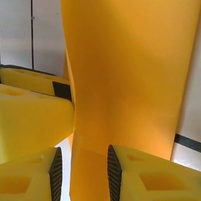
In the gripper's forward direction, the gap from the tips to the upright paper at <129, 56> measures 4 centimeters.
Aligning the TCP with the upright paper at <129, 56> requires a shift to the right.
